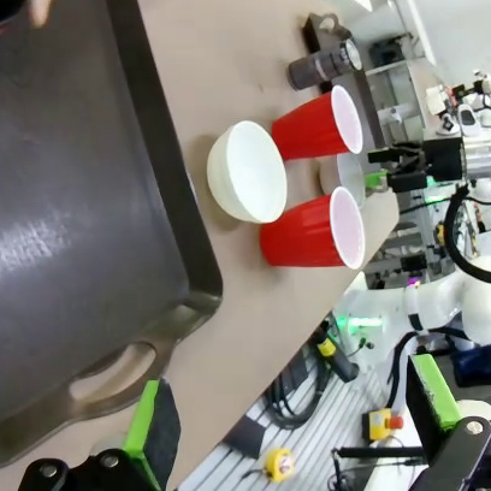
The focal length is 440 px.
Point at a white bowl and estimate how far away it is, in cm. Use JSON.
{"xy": [246, 171], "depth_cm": 46.5}
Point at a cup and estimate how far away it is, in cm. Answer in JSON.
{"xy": [321, 232], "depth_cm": 47.8}
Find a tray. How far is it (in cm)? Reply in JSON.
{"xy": [48, 243], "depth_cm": 28.4}
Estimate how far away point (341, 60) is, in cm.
66.9
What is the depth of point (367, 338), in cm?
102.7
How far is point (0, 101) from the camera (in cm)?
26.3
